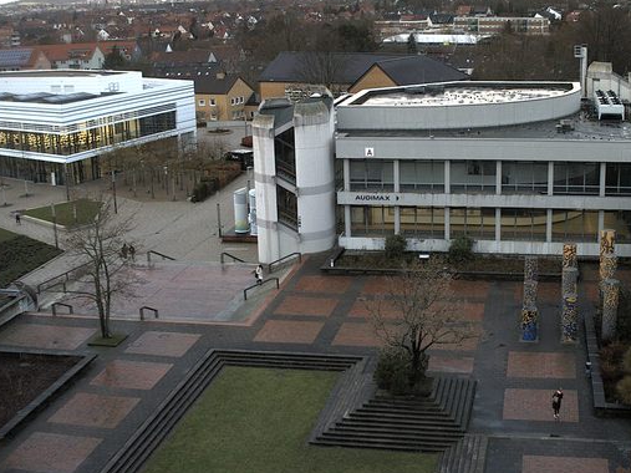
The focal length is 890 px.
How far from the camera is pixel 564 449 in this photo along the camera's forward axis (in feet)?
77.1

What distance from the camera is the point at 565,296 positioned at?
30.0 m

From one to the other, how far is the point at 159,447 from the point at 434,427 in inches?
305

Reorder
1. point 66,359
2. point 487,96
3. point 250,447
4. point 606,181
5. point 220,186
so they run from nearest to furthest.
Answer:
point 250,447 < point 66,359 < point 606,181 < point 487,96 < point 220,186

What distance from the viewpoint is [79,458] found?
81.0ft

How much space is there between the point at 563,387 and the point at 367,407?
240 inches

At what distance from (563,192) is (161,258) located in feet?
63.8

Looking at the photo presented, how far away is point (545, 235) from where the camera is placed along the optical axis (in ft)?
129

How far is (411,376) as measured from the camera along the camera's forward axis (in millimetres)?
26486

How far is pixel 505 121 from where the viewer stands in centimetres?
4306

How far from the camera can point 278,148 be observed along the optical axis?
1615 inches

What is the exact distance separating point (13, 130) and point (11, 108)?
157 centimetres

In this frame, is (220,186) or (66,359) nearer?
(66,359)

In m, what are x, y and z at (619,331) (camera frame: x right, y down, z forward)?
(10.19, 3.19, 29.86)

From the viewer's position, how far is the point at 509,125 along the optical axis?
4318 centimetres

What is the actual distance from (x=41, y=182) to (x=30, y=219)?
12.3 m

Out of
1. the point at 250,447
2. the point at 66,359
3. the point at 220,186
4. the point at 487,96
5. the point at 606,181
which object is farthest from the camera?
the point at 220,186

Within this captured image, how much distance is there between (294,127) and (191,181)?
24.3 m

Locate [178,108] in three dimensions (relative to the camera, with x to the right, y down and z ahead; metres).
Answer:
(-11.40, -10.62, 74.36)

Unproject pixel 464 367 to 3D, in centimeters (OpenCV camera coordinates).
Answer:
(482, 423, 2876)

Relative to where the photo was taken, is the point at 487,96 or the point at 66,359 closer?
the point at 66,359

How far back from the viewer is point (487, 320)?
32802mm

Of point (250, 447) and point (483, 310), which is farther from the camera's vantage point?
point (483, 310)
